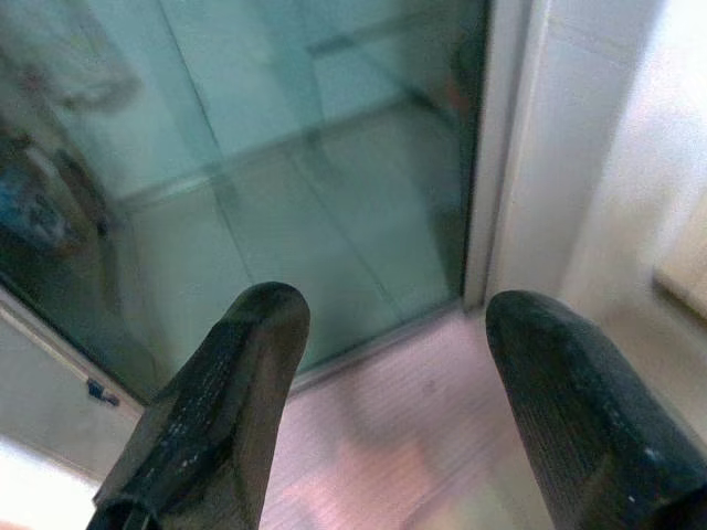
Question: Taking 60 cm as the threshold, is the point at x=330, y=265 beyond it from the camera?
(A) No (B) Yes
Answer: B

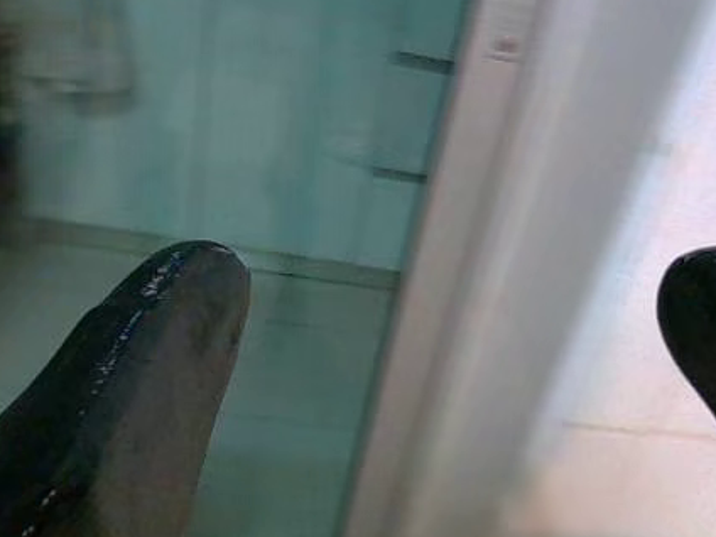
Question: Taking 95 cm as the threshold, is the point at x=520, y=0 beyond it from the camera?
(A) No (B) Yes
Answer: A

